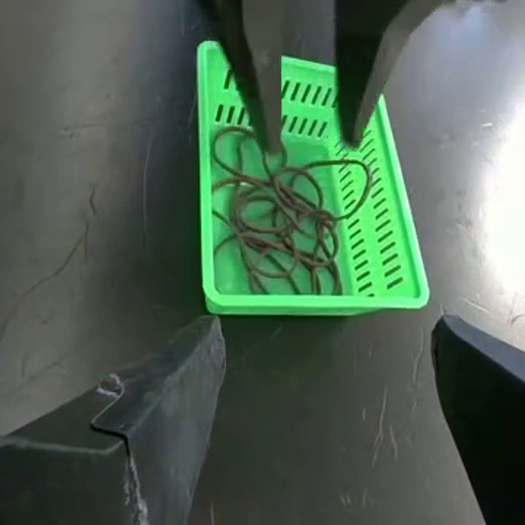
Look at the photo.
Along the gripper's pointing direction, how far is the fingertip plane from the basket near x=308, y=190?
21.1 cm

